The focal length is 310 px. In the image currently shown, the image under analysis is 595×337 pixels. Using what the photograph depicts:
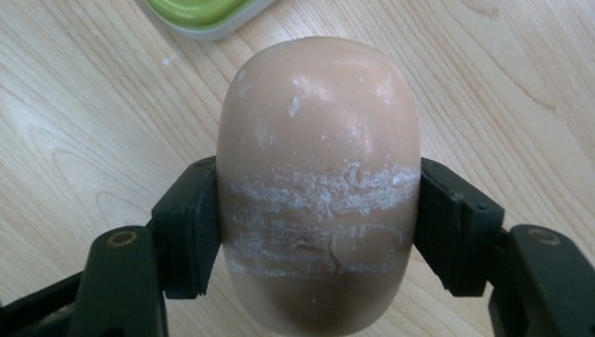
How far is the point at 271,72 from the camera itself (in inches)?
2.71

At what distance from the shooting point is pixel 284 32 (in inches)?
6.02

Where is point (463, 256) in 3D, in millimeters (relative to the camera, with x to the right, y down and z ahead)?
(39, 21, 71)

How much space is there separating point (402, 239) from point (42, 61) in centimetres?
17.8

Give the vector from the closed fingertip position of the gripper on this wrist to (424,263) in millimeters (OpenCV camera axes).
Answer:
(66, 49, 66)

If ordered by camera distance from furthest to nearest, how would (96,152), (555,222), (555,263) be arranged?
(555,222) > (96,152) > (555,263)

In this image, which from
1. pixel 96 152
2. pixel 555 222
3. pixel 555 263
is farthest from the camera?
pixel 555 222

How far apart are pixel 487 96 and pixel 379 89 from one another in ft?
0.411

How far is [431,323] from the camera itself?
0.615 feet

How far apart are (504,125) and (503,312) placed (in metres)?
0.132

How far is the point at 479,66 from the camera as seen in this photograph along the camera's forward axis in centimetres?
15.9

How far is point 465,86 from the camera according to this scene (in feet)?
0.525

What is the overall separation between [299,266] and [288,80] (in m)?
0.044

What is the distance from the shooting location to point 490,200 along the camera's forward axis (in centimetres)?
7.1

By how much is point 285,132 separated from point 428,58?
124mm

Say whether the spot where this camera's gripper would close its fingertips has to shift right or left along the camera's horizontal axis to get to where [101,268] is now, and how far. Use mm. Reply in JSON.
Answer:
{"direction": "left", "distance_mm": 46}

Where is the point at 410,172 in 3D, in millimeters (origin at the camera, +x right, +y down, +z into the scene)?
(29, 1, 77)

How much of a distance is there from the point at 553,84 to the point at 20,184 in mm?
285

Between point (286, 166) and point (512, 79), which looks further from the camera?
point (512, 79)

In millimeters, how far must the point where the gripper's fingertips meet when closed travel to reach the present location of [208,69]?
87

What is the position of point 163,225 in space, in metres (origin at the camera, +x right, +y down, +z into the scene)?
(-0.029, 0.012, 0.065)

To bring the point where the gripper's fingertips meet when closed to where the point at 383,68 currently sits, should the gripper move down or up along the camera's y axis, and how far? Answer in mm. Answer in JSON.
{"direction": "up", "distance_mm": 30}

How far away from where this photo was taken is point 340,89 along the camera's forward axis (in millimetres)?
67

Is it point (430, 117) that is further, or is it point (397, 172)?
point (430, 117)

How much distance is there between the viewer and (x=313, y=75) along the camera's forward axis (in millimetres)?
67

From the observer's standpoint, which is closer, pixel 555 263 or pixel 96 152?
pixel 555 263

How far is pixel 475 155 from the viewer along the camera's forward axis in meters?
0.168
